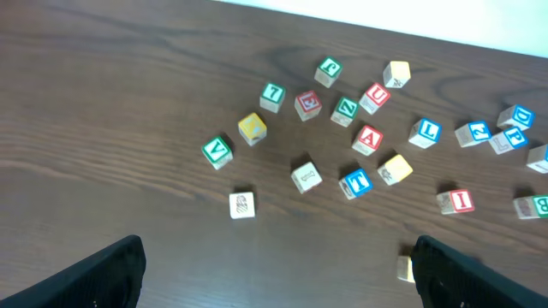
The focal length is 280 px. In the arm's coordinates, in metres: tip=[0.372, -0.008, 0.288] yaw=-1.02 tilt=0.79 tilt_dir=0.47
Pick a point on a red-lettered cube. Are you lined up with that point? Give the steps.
Red-lettered cube: pixel (368, 140)
Going straight down, the gripper lands at: (256, 251)
Error right in the image ≈ 0.156 m
Error up in the image ≈ 0.152 m
Image right, in the arm's axes = (cos(yaw), sin(yaw)) = (cos(-1.02), sin(-1.02)) = (0.523, -0.852)
Image up, in the arm's axes = (-sin(yaw), cos(yaw)) = (0.852, 0.523)
Move = error right × image right + error up × image up = 0.156 × (0.523, -0.852) + 0.152 × (0.852, 0.523) = (0.211, -0.053) m
Goal = tip + move = (0.372, -0.008) + (0.211, -0.053) = (0.583, -0.061) m
Distance to move = √(0.211² + (-0.053)²) = 0.218 m
Lined up (within 0.02 m)? 0.218 ≥ 0.02, so no
